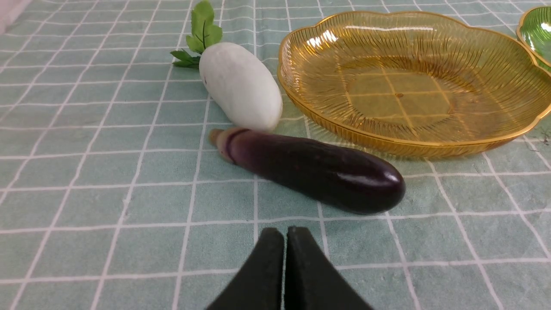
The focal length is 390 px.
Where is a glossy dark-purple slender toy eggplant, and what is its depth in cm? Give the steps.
Location: (343, 177)
Endpoints: (297, 191), (315, 140)
Size in the image = √((315 - 297)² + (191 - 140)²) = 54 px
Actual size ≈ 3.8 cm
Distance = focal length × actual size / size in the image = 390 × 3.8 / 54 = 27.4 cm
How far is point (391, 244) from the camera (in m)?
0.26
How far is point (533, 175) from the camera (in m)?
0.31
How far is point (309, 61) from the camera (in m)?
0.40
